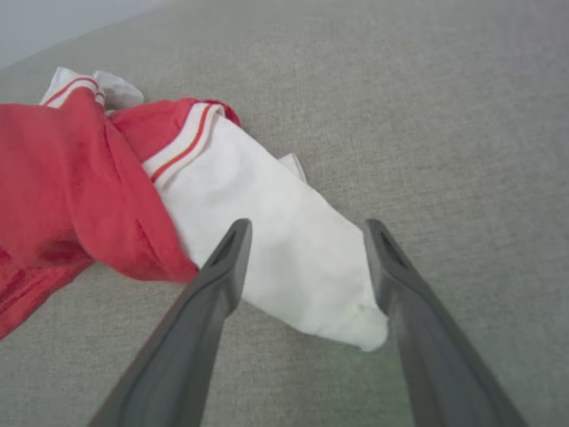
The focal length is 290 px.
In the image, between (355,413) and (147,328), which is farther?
(147,328)

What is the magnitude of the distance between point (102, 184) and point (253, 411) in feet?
0.383

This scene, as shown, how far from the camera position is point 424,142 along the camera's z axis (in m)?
0.148

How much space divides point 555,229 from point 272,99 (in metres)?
0.166

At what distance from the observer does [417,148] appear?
5.82 inches

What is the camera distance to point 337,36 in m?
0.204

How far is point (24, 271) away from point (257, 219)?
0.145 metres

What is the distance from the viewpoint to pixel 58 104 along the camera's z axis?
0.166m

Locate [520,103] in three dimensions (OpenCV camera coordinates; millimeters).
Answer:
(128, -60, 144)

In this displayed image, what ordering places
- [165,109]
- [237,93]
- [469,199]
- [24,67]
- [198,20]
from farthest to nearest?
[24,67]
[198,20]
[237,93]
[165,109]
[469,199]

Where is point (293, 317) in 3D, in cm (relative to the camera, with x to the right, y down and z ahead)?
(0.4, 4.5, 12.5)

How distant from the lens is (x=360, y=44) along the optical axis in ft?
0.635

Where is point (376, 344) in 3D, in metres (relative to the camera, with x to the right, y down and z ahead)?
(0.038, 0.054, 0.117)

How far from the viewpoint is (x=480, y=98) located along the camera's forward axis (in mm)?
151

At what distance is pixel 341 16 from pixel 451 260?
0.199 m

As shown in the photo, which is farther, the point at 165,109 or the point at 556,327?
the point at 165,109

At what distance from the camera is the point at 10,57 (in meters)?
0.544

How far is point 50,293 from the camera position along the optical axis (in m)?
0.171

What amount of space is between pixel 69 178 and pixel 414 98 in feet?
0.588

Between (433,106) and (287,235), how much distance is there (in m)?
0.111

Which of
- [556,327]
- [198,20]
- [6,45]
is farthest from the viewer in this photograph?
[6,45]

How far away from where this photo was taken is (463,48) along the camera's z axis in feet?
0.560

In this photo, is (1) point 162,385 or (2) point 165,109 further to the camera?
(2) point 165,109
